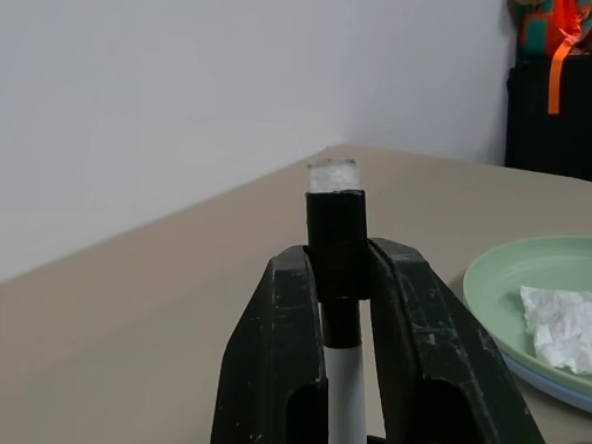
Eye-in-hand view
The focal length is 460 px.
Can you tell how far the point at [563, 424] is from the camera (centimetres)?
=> 26.8 centimeters.
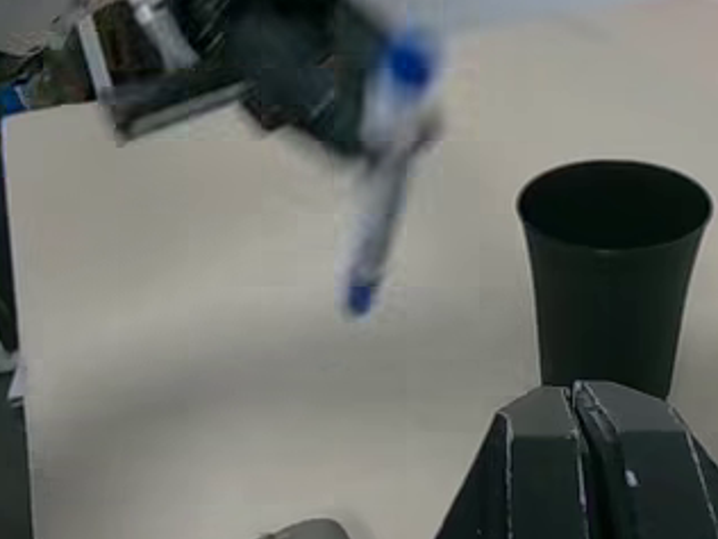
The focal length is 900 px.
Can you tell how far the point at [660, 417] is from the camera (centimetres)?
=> 7.9 centimeters.
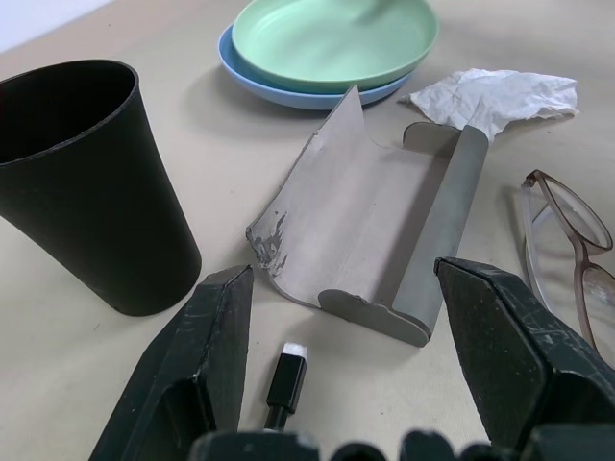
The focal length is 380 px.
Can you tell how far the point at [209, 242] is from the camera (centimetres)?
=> 25.0 centimeters.
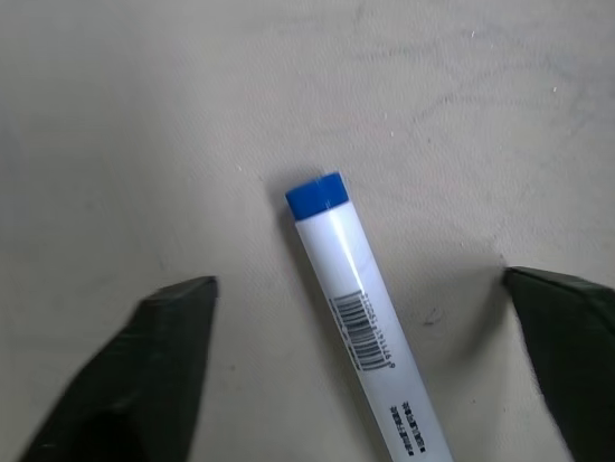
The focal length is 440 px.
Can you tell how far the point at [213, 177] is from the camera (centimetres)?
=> 11.4 centimeters.
